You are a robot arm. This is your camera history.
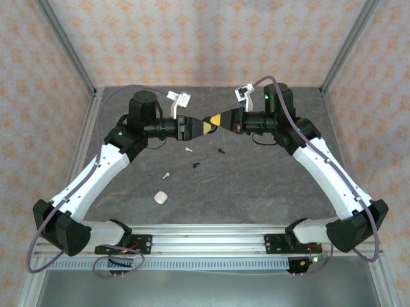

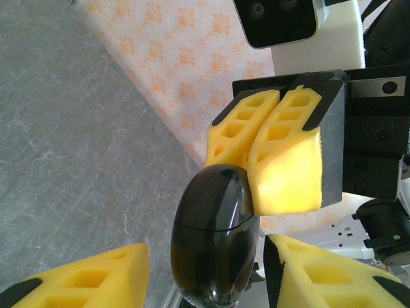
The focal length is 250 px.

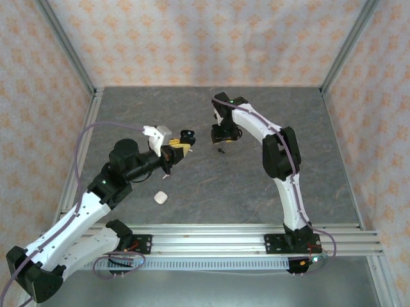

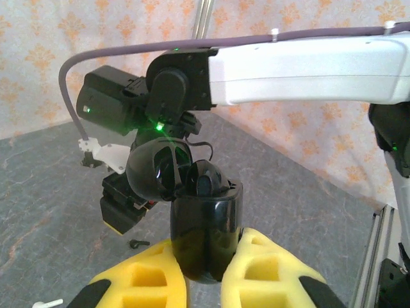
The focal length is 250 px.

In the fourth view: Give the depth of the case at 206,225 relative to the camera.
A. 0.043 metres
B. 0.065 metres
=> B.
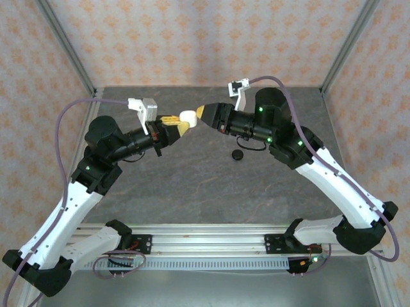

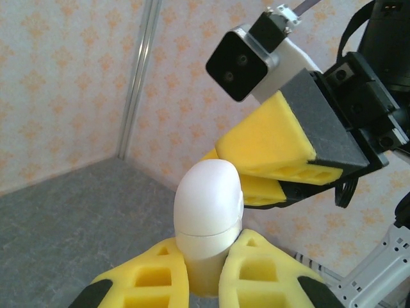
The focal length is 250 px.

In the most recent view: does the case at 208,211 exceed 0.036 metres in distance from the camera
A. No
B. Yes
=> B.
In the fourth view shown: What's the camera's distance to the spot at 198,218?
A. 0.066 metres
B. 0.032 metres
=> A.
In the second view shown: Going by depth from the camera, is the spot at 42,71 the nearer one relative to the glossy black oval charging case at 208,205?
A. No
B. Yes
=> A.
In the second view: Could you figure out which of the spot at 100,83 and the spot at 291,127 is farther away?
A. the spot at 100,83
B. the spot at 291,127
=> A.
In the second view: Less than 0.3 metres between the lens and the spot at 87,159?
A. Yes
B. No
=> B.
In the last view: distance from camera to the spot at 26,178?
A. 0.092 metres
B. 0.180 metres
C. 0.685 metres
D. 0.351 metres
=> C.
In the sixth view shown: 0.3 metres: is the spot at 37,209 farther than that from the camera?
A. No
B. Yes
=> B.
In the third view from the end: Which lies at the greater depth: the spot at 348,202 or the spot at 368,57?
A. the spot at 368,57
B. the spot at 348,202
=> B.
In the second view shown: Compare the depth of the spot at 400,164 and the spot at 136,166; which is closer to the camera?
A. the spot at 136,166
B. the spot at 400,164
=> B.
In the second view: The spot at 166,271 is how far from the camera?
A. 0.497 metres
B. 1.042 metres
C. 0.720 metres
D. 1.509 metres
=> A.
